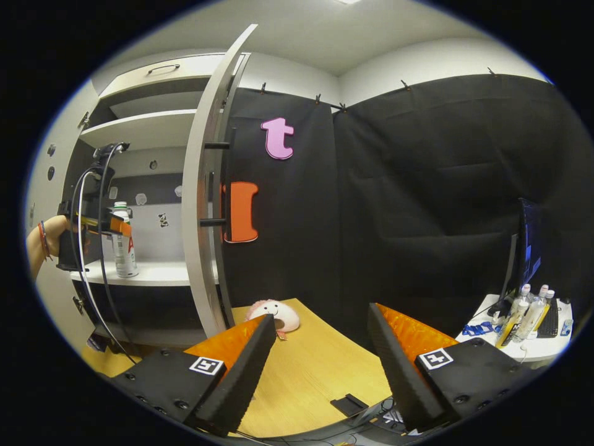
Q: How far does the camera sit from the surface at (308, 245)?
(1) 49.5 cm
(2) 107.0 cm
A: (2) 107.0 cm
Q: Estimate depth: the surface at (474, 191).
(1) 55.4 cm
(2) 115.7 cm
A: (1) 55.4 cm
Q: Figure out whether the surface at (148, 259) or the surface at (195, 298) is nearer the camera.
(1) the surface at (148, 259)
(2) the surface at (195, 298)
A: (2) the surface at (195, 298)
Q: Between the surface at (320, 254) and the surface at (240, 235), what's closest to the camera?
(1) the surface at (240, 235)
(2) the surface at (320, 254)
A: (1) the surface at (240, 235)
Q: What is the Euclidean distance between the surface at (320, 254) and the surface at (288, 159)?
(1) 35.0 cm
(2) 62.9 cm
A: (2) 62.9 cm
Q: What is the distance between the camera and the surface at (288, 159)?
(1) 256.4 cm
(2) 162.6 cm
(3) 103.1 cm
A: (3) 103.1 cm
